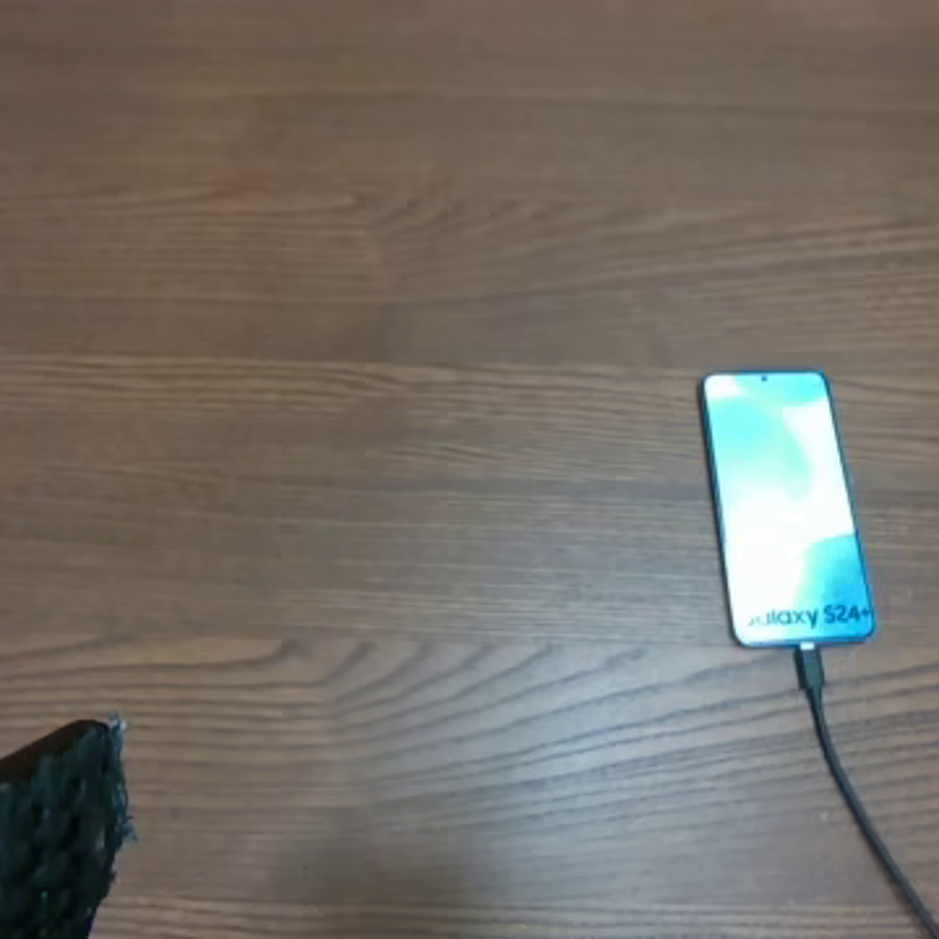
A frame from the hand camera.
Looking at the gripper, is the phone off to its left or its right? Right
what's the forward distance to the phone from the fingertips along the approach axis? About 31.1 centimetres
